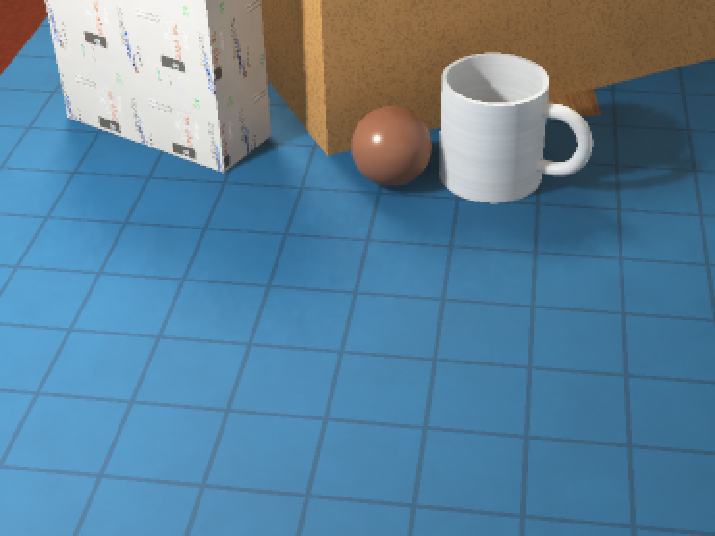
Input: How far away does the mug located at column 502, row 135 sit from the point where this was shot? Tell me briefly.
Output: 0.801 m from the camera.
Input: What's the distance to the spot at pixel column 382, row 413 from the camera position? Tell me briefly.
Output: Looks like 0.676 m.
Input: Estimate how far from the lens the spot at pixel column 91, row 506 is. Tell me briefly.
Output: It's 0.628 m away.
Input: Say the depth of the spot at pixel column 671, row 10. Tell me briefly.
Output: Somewhere near 0.946 m.
